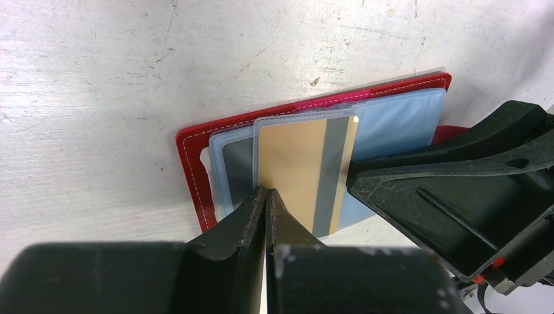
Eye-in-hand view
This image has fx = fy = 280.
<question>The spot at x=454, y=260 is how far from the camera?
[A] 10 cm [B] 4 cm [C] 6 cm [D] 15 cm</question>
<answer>[D] 15 cm</answer>
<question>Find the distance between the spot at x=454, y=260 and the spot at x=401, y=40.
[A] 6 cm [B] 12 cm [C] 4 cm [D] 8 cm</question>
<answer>[B] 12 cm</answer>
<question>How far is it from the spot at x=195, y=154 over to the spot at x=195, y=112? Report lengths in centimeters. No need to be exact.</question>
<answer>2 cm.</answer>
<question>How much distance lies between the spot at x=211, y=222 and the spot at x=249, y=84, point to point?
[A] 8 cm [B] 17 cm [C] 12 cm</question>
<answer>[A] 8 cm</answer>
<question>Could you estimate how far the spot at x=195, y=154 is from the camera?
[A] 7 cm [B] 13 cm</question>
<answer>[B] 13 cm</answer>
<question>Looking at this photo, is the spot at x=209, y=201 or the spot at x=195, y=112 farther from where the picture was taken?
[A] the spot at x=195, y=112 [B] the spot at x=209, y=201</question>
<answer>[B] the spot at x=209, y=201</answer>
